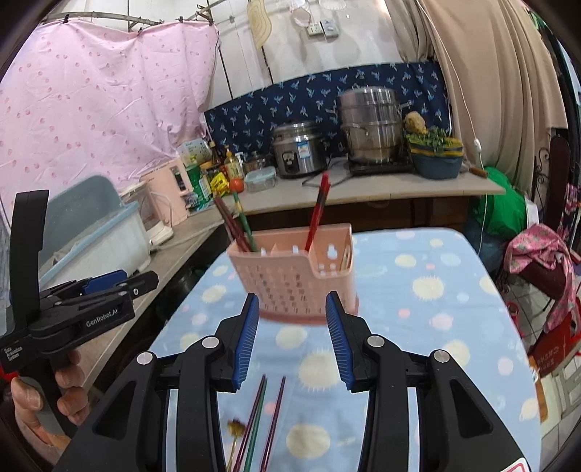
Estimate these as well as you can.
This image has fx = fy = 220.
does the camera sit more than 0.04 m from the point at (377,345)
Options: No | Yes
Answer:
Yes
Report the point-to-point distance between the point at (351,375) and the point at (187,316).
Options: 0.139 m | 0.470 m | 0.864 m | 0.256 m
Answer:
0.470 m
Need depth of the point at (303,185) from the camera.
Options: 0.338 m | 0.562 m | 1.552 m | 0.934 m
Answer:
0.934 m
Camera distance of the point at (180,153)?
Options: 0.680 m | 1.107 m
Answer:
1.107 m
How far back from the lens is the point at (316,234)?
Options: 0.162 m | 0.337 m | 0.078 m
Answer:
0.337 m
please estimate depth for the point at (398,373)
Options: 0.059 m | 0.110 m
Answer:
0.059 m
